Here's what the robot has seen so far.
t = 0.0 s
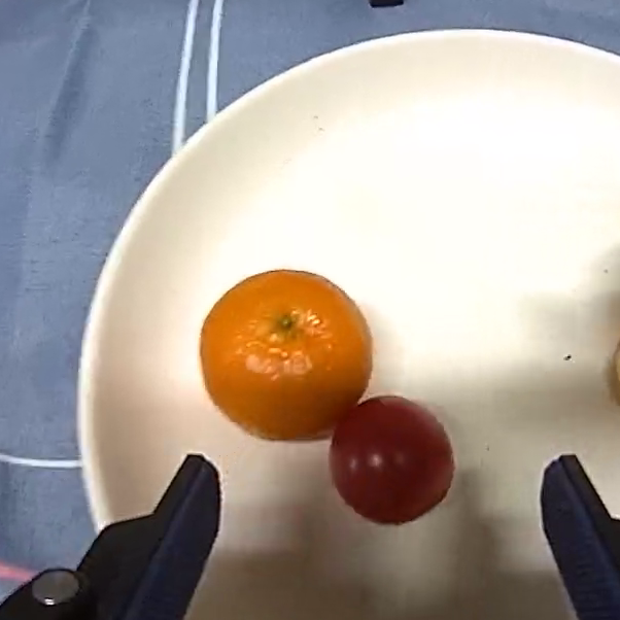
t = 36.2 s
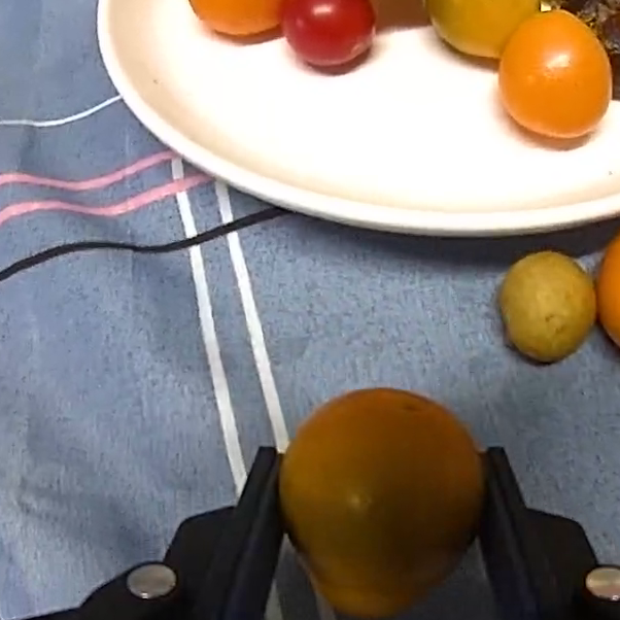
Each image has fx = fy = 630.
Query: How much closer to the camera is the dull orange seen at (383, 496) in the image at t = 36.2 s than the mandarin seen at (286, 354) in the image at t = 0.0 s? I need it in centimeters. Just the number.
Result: 5.3
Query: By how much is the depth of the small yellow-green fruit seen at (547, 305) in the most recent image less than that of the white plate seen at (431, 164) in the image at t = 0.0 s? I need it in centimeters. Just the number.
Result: 6.3
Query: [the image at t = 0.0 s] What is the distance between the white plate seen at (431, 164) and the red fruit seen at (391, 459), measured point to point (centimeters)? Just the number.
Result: 11.4
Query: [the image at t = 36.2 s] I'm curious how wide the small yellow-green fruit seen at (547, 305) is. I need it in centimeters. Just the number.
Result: 2.6
